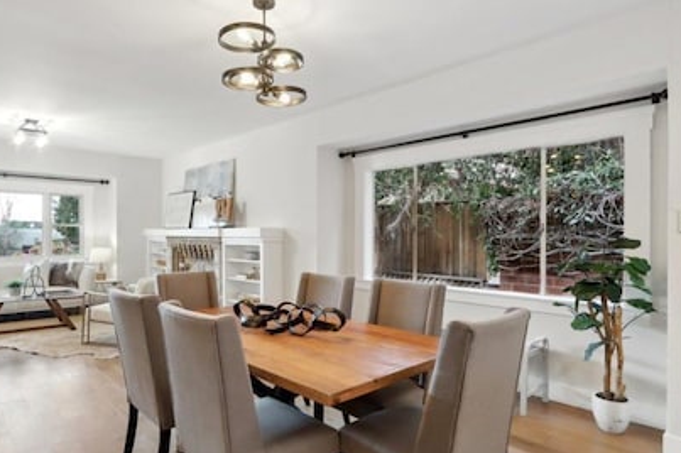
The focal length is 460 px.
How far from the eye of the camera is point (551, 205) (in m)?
3.49

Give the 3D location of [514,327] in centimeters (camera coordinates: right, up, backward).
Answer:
(58, -34, -162)

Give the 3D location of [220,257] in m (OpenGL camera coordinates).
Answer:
(-1.45, -0.38, -5.36)

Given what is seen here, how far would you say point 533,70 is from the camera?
3.14 metres

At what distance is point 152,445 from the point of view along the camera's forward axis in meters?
2.53

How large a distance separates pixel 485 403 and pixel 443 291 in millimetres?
1090

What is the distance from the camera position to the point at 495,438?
66.4 inches

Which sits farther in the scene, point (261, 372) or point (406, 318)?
point (406, 318)

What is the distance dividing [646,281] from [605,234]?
378 millimetres

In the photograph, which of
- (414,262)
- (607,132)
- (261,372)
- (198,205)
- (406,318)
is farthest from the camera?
(198,205)

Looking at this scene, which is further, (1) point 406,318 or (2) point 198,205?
(2) point 198,205

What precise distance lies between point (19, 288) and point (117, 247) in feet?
5.65

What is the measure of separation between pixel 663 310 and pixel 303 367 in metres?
2.41

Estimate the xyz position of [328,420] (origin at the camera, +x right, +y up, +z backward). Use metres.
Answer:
(-0.09, -1.26, -2.95)

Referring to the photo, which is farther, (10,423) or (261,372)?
(10,423)

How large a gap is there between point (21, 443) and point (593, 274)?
360 cm

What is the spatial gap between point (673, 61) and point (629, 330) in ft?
5.31

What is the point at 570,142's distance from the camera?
11.0 ft

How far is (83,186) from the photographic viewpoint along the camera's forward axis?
22.0ft

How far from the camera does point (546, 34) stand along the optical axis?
3001 millimetres

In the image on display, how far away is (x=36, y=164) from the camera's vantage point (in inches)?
236

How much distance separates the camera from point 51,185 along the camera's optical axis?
21.0ft

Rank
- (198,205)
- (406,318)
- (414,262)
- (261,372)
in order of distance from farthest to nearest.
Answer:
(198,205)
(414,262)
(406,318)
(261,372)
